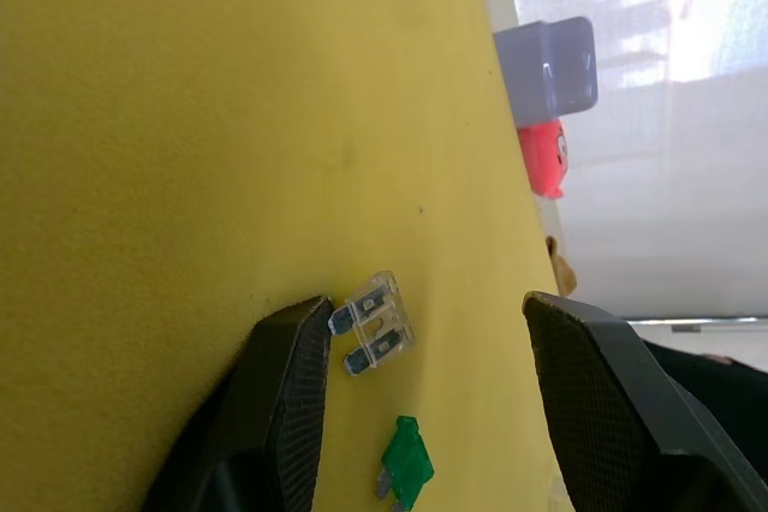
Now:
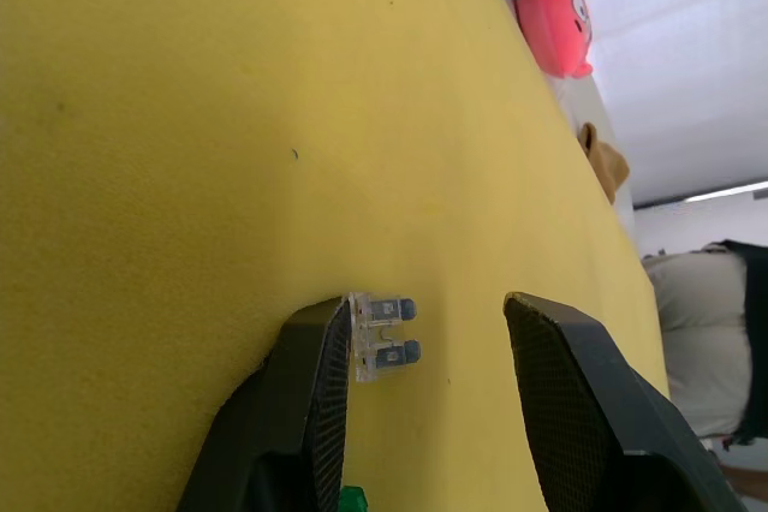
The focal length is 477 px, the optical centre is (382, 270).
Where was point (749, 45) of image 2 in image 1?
[678, 201]
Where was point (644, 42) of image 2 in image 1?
[598, 180]
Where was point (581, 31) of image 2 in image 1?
[560, 164]
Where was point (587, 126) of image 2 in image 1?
[550, 238]
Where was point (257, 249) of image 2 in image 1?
[387, 271]
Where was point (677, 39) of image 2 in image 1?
[624, 183]
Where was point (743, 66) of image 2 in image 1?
[673, 217]
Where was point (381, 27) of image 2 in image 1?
[450, 139]
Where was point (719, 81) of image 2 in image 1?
[653, 224]
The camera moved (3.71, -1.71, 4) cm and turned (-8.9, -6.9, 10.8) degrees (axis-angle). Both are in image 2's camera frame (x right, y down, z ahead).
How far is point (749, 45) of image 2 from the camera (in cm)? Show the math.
Same point in image 1: (678, 201)
Lens distortion: small
Corrected for the turn = (678, 201) rotated by (8.9, 6.9, -10.8) degrees = (752, 44)
Parallax in x = 752 − 749 = 3 px, too small to triangulate
Depth ≈ 85.8 cm
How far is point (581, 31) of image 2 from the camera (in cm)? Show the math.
Same point in image 1: (560, 164)
Lens distortion: small
Corrected for the turn = (560, 164) rotated by (8.9, 6.9, -10.8) degrees = (607, 33)
Parallax in x = 607 − 581 = 26 px
Pixels from centre = 607 − 382 = 225 px
Depth = (focal length × move right − pixels from centre × move ahead) ÷ parallax = (477 × 3.71 − 225 × 4) ÷ 26 = (1769.67 − 900) ÷ 26 = 869.67 ÷ 26 = 33.4 cm
